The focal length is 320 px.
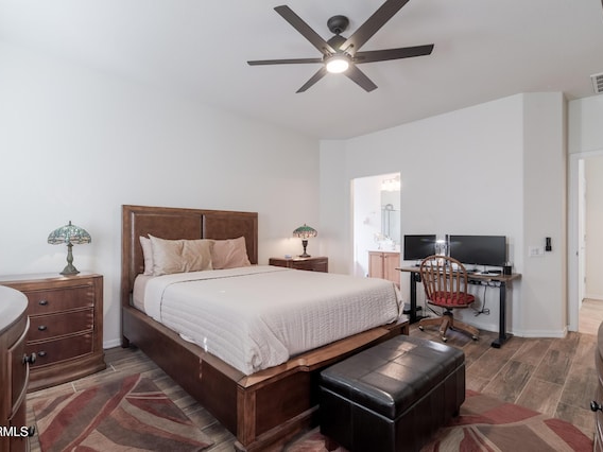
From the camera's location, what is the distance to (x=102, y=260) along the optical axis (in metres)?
3.20

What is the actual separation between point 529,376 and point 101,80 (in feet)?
15.9

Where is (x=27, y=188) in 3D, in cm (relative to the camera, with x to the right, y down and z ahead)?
(-247, -34, 279)

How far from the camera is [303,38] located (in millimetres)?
2618

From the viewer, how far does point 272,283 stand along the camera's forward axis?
8.63 ft

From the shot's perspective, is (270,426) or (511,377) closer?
(270,426)

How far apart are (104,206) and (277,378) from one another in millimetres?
2617

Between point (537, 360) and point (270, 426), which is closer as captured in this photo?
point (270, 426)

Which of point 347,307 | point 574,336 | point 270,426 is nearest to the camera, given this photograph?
point 270,426

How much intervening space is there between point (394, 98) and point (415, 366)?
310 centimetres

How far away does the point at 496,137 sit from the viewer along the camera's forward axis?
392 cm

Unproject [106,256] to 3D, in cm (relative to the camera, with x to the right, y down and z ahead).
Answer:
(-202, 31, 323)

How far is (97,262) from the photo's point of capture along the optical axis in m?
3.17

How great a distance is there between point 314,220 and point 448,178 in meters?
2.12

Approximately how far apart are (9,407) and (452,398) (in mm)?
2136

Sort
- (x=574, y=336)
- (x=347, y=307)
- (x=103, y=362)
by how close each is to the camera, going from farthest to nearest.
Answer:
(x=574, y=336)
(x=103, y=362)
(x=347, y=307)

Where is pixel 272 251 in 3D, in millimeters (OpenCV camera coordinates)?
(-445, 392, 4767)

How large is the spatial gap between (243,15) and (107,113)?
1.88 m

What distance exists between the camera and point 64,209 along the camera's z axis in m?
2.97

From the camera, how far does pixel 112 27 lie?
8.08ft

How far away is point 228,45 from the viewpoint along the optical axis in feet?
8.84

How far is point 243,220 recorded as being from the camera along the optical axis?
4273mm

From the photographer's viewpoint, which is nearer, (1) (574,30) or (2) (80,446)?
(2) (80,446)
